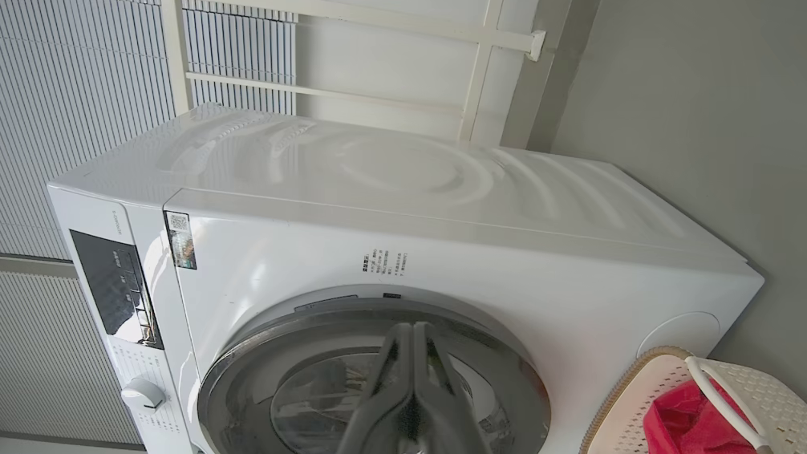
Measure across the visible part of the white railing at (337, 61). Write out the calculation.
Physical size ≈ 83.9 cm
Edge pixels: (168, 61), (488, 61)
Size in the image = 488 - 168 = 320 px
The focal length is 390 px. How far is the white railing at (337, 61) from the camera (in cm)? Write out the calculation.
Depth = focal length * physical size / size in the image = 390 * 83.9 / 320 = 102.3 cm
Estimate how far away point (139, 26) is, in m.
1.036
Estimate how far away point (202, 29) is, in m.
1.043
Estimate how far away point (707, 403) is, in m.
0.405
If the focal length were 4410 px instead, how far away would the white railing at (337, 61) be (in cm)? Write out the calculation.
Depth = focal length * physical size / size in the image = 4410 * 83.9 / 320 = 1156.2 cm
